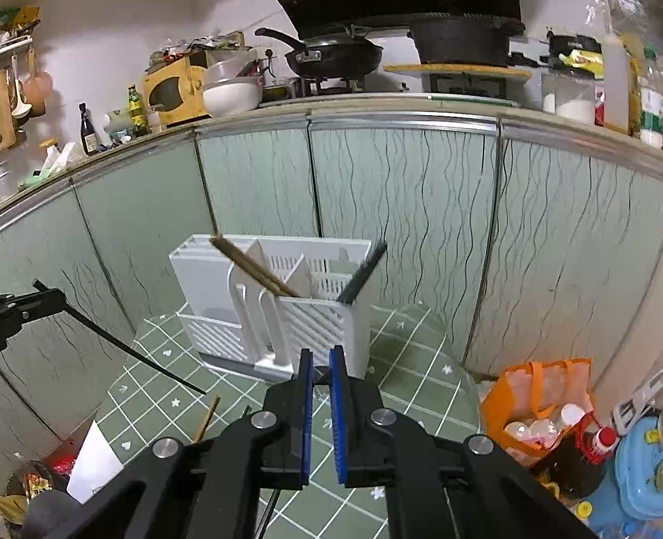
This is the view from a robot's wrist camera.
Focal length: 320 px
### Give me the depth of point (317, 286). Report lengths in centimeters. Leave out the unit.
38.2

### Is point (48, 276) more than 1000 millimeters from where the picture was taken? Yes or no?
No

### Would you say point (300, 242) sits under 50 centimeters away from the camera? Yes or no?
Yes

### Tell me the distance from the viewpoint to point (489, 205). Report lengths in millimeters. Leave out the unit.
589

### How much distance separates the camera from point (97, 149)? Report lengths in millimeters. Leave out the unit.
998

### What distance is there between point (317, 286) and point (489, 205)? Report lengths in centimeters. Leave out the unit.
43.2

